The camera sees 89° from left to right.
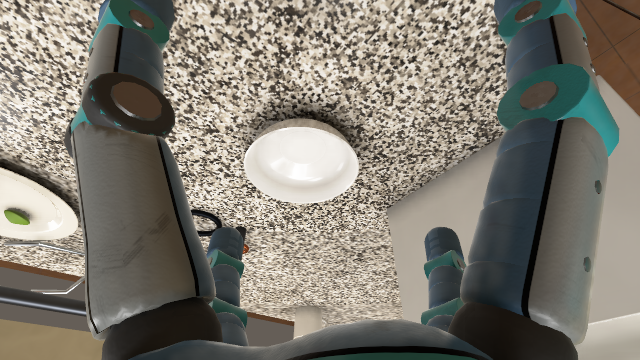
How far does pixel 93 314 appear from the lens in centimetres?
4.4

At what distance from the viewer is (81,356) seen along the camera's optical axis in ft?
14.738

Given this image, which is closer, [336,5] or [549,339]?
[549,339]

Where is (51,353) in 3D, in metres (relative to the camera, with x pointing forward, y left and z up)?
(4.331, 3.550, -2.294)

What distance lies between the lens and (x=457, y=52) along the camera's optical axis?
37.7cm

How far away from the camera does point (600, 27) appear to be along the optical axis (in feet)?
4.300

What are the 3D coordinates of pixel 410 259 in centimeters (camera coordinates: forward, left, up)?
(52.7, -14.6, -12.8)

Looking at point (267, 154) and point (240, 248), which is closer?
point (240, 248)

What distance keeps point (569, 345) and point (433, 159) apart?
0.499 meters

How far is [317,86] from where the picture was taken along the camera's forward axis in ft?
1.350

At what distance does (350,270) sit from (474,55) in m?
0.598

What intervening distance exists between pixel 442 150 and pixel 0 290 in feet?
2.035

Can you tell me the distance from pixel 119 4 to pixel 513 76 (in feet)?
0.285

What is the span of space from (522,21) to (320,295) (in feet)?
3.196

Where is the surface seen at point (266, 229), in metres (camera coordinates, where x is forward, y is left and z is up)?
(0.679, 0.111, -0.103)

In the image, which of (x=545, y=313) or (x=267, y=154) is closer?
(x=545, y=313)

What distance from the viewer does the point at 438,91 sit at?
0.418 m

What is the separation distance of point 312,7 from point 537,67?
32.1 centimetres

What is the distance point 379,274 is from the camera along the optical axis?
0.854m

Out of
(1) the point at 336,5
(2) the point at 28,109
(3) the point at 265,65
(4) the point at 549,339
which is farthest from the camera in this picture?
(2) the point at 28,109

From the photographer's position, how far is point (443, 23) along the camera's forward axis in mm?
351

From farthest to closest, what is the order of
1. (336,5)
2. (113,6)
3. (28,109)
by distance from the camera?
(28,109) → (336,5) → (113,6)

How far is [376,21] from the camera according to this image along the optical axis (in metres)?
0.349
